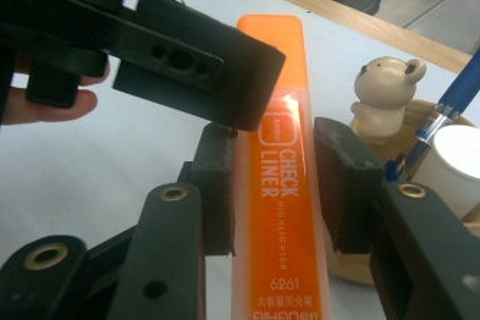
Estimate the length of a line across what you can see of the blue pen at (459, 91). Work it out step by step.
Actual size ≈ 1.1 cm
Edges: (451, 85), (471, 100)
Size in pixels = √((471 − 451)² + (100 − 85)²) = 25 px
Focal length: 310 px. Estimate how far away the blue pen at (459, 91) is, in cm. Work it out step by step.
Distance from the camera = focal length × actual size ÷ size in pixels = 310 × 1.1 ÷ 25 = 13.6 cm
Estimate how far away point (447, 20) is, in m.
2.028
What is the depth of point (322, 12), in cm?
45.9
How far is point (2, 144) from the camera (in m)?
0.225
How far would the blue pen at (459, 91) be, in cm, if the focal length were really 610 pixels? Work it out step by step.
Distance from the camera = focal length × actual size ÷ size in pixels = 610 × 1.1 ÷ 25 = 26.8 cm
